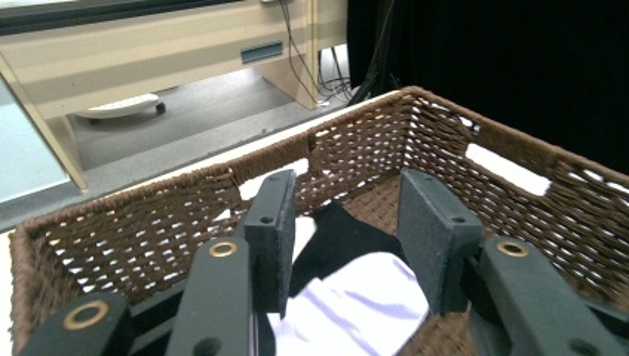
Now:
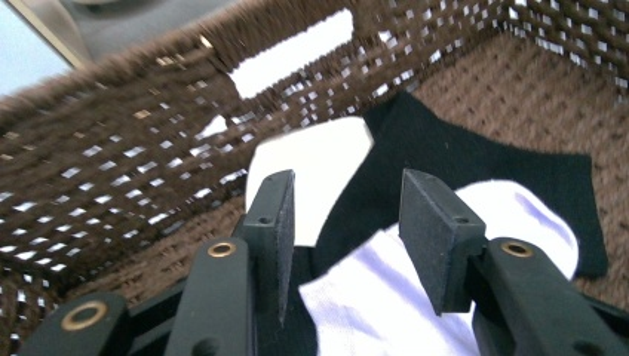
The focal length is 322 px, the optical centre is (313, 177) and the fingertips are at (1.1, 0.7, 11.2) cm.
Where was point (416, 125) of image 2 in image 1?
[339, 220]
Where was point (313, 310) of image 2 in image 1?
[276, 331]
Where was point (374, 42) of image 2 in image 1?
[320, 174]
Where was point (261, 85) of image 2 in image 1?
[254, 193]
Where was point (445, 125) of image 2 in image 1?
[357, 221]
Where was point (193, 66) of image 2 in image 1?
[221, 180]
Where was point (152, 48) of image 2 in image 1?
[205, 171]
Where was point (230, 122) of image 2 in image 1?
[233, 213]
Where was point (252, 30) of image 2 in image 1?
[254, 165]
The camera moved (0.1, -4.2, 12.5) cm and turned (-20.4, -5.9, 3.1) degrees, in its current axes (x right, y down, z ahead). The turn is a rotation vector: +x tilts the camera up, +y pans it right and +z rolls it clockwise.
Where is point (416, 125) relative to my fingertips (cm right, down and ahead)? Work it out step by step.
In image 1: (339, 220)
Lens distortion: small
Corrected for the turn = (339, 220) rotated by (20.4, 5.9, -3.1) degrees = (373, 101)
Disparity in x = 373 - 416 = -43 px
Pixels from centre = 373 - 313 = 60 px
Depth = (focal length * move right - pixels from centre * move ahead) / disparity = (322 * 0.1 - 60 * 12.5) / (-43) = (32.2 - 750) / (-43) = -717.8 / (-43) = 16.7 cm
Right of the camera = (x - centre x) * depth / focal length = (416 - 313) * 16.7 / 322 = 5.3 cm
Down from the camera = (y - centre y) * depth / focal length = (125 - 177) * 16.7 / 322 = -2.7 cm
Offset = (right, down, depth) - fingertips = (5.3, -2.7, 16.7) - (1.1, 0.7, 11.2) = (4.2, -3.4, 5.5) cm
Between the fingers? no
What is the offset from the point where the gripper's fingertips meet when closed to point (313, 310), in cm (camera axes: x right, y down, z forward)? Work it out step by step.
In image 1: (276, 331)
Lens distortion: small
Corrected for the turn = (276, 331) rotated by (20.4, 5.9, -3.1) degrees = (316, 206)
Disparity in y = 206 - 310 = -104 px
Pixels from centre = 206 - 177 = 29 px
Depth = (focal length * move down - pixels from centre * move ahead) / disparity = (322 * (-4.2) - 29 * 12.5) / (-104) = (-1352.4 - 362.5) / (-104) = -1714.9 / (-104) = 16.5 cm
Right of the camera = (x - centre x) * depth / focal length = (313 - 313) * 16.5 / 322 = 0.0 cm
Down from the camera = (y - centre y) * depth / focal length = (310 - 177) * 16.5 / 322 = 6.8 cm
Offset = (right, down, depth) - fingertips = (0.0, 6.8, 16.5) - (1.1, 0.7, 11.2) = (-1.1, 6.1, 5.3) cm
Between the fingers? no
